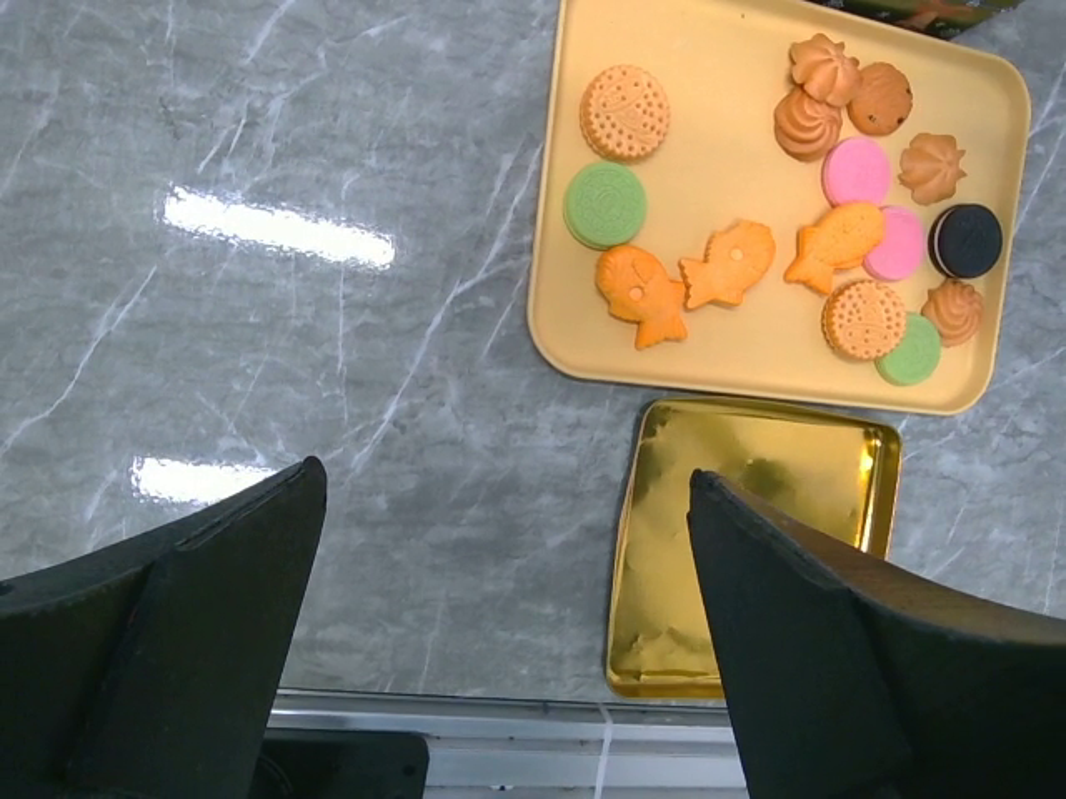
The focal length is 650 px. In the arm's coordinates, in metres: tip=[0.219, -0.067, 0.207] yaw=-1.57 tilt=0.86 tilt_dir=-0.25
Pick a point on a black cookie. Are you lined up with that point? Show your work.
Black cookie: at (968, 232)
Spot straight below the gripper: (418, 417)
Offset right in the picture ≈ 0.330 m
Offset up in the picture ≈ 0.112 m
Picture right, in the arm's axes = (cos(yaw), sin(yaw)) = (cos(-1.57), sin(-1.57)) = (0.001, -1.000)
Picture up, in the arm's axes = (-sin(yaw), cos(yaw)) = (1.000, 0.001)
Move = offset right × picture right + offset up × picture up = 0.330 × (0.001, -1.000) + 0.112 × (1.000, 0.001) = (0.112, -0.330) m
Target = tip + move = (0.219, -0.067) + (0.112, -0.330) = (0.331, -0.397) m
Length of the move = √(0.112² + (-0.330)²) = 0.348 m
Lined up (within 0.02 m)? 0.348 ≥ 0.02, so no
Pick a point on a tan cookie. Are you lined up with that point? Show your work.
Tan cookie: at (623, 104)
Spot straight below the gripper: (418, 417)
Offset right in the picture ≈ 0.103 m
Offset up in the picture ≈ 0.164 m
Picture right, in the arm's axes = (cos(yaw), sin(yaw)) = (cos(-1.57), sin(-1.57)) = (0.001, -1.000)
Picture up, in the arm's axes = (-sin(yaw), cos(yaw)) = (1.000, 0.001)
Move = offset right × picture right + offset up × picture up = 0.103 × (0.001, -1.000) + 0.164 × (1.000, 0.001) = (0.164, -0.103) m
Target = tip + move = (0.219, -0.067) + (0.164, -0.103) = (0.383, -0.170) m
Length of the move = √(0.164² + (-0.103)²) = 0.194 m
Lined up (within 0.02 m)? 0.194 ≥ 0.02, so no
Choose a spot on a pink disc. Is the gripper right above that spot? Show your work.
Pink disc: at (856, 173)
Spot straight below the gripper: (418, 417)
Offset right in the picture ≈ 0.252 m
Offset up in the picture ≈ 0.142 m
Picture right, in the arm's axes = (cos(yaw), sin(yaw)) = (cos(-1.57), sin(-1.57)) = (0.001, -1.000)
Picture up, in the arm's axes = (-sin(yaw), cos(yaw)) = (1.000, 0.001)
Move = offset right × picture right + offset up × picture up = 0.252 × (0.001, -1.000) + 0.142 × (1.000, 0.001) = (0.142, -0.252) m
Target = tip + move = (0.219, -0.067) + (0.142, -0.252) = (0.361, -0.319) m
Length of the move = √(0.142² + (-0.252)²) = 0.289 m
Lined up (within 0.02 m)? 0.289 ≥ 0.02, so no
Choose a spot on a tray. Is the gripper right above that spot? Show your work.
Tray: at (720, 170)
Spot straight below the gripper: (418, 417)
Offset right in the picture ≈ 0.166 m
Offset up in the picture ≈ 0.138 m
Picture right, in the arm's axes = (cos(yaw), sin(yaw)) = (cos(-1.57), sin(-1.57)) = (0.001, -1.000)
Picture up, in the arm's axes = (-sin(yaw), cos(yaw)) = (1.000, 0.001)
Move = offset right × picture right + offset up × picture up = 0.166 × (0.001, -1.000) + 0.138 × (1.000, 0.001) = (0.138, -0.166) m
Target = tip + move = (0.219, -0.067) + (0.138, -0.166) = (0.357, -0.233) m
Length of the move = √(0.138² + (-0.166)²) = 0.216 m
Lined up (within 0.02 m)? 0.216 ≥ 0.02, so no
